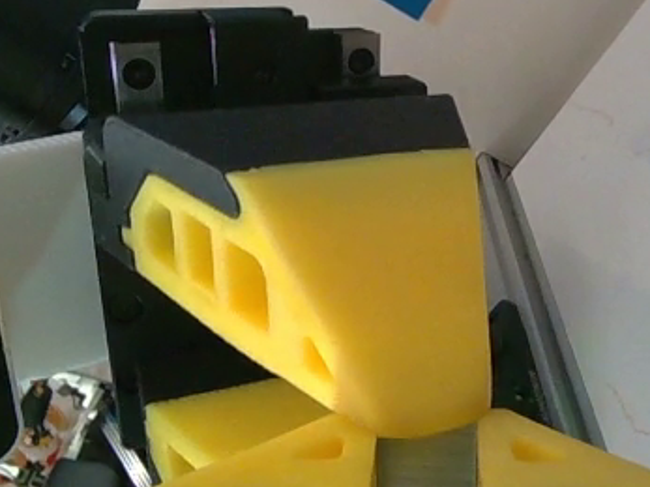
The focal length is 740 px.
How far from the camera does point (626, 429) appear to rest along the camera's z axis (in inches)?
14.82

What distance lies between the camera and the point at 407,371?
0.086 meters

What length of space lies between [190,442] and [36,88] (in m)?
0.112

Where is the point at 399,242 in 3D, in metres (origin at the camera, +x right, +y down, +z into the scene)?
(0.009, 0.000, 0.091)

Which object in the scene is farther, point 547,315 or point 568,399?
point 547,315

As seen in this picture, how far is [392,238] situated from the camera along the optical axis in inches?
3.59

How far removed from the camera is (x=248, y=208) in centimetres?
9.2

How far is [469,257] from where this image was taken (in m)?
0.092

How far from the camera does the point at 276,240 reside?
0.295 feet

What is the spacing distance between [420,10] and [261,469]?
599mm

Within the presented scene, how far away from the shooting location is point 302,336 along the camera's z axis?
9.1 centimetres

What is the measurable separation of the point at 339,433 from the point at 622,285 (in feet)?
1.262

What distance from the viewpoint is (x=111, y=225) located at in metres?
0.135

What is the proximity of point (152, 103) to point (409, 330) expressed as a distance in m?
0.082

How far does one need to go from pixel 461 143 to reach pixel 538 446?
43mm

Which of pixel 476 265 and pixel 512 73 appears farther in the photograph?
pixel 512 73

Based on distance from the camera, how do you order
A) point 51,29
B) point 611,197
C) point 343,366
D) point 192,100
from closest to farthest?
point 343,366
point 192,100
point 51,29
point 611,197

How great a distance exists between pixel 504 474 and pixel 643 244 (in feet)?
1.282

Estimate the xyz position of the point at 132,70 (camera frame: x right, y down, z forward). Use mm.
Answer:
(-37, -33, 144)

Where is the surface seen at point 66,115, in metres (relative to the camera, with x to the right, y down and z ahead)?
(-0.068, -0.034, 0.202)

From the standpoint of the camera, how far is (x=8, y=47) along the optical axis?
19.2cm

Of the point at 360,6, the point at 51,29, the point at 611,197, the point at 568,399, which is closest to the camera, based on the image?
the point at 51,29
